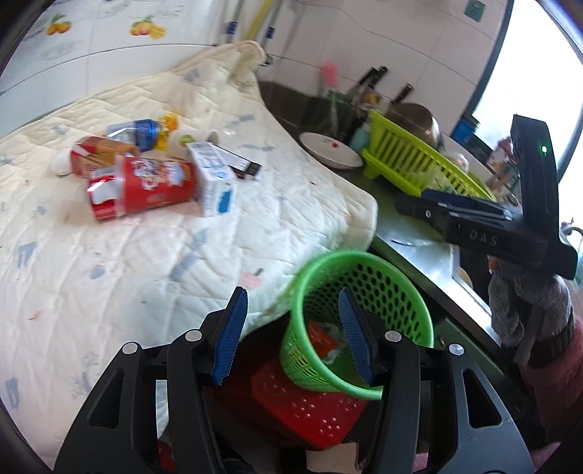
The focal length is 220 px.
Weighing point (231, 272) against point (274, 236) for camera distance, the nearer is point (231, 272).
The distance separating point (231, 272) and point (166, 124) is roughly 14 in.
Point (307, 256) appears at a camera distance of 13 in.
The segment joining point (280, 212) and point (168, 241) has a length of 7 in.
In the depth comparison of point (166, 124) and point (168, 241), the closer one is point (168, 241).
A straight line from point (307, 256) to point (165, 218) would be 8 in long.
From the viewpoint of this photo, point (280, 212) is 14 in away.
